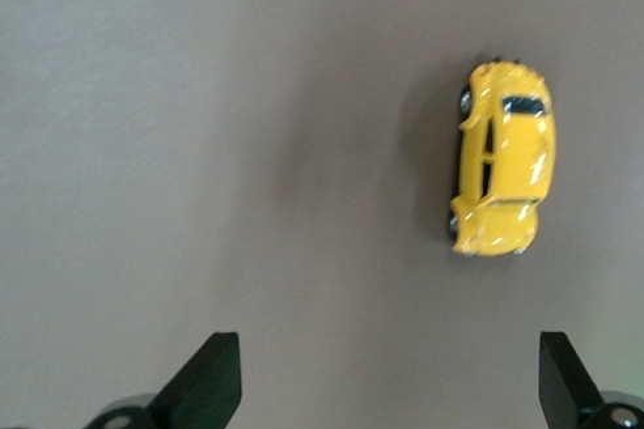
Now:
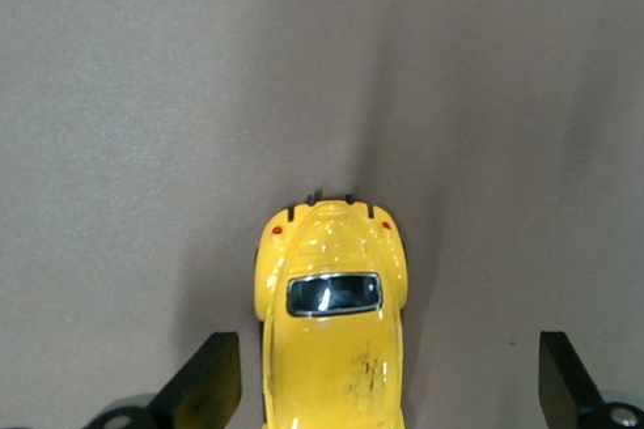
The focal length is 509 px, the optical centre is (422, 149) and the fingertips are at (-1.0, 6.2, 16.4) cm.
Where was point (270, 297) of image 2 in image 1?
[484, 105]
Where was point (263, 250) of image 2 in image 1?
[476, 82]
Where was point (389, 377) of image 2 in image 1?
[549, 153]
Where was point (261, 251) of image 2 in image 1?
[474, 83]
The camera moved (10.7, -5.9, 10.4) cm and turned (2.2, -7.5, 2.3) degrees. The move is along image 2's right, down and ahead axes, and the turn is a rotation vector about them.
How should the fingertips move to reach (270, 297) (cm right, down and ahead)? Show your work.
Match in image 1: (484, 105)
Lens distortion: small
With the camera's turn undone = (484, 105) rotated by (-2.2, 7.5, -2.3) degrees = (551, 120)
Parallax in x = 551 - 270 = 281 px
Pixels from centre = 551 - 422 = 129 px
Depth = (focal length * move right - pixels from centre * move ahead) / parallax = (509 * 10.7 - 129 * 10.4) / 281 = (5446.3 - 1341.6) / 281 = 4104.7 / 281 = 14.6 cm
Right of the camera = (x - centre x) * depth / focal length = (270 - 422) * 14.6 / 509 = -4.4 cm
Down from the camera = (y - centre y) * depth / focal length = (297 - 149) * 14.6 / 509 = 4.2 cm
From the fingertips = (right, down, depth) - fingertips = (-4.4, 4.2, 14.6) - (-1.0, 6.2, 16.4) = (-3.4, -2.0, -1.8) cm
Is that point where the fingertips would close? no
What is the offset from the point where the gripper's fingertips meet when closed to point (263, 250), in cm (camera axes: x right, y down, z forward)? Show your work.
Match in image 1: (476, 82)
Lens distortion: small
With the camera's turn undone = (476, 82) rotated by (-2.2, 7.5, -2.3) degrees = (542, 97)
Parallax in x = 542 - 263 = 279 px
Pixels from centre = 542 - 422 = 120 px
Depth = (focal length * move right - pixels from centre * move ahead) / parallax = (509 * 10.7 - 120 * 10.4) / 279 = (5446.3 - 1248) / 279 = 4198.3 / 279 = 15.0 cm
Right of the camera = (x - centre x) * depth / focal length = (263 - 422) * 15.0 / 509 = -4.7 cm
Down from the camera = (y - centre y) * depth / focal length = (250 - 149) * 15.0 / 509 = 3.0 cm
From the fingertips = (right, down, depth) - fingertips = (-4.7, 3.0, 15.0) - (-1.0, 6.2, 16.4) = (-3.7, -3.2, -1.4) cm
Is that point where the fingertips would close? no
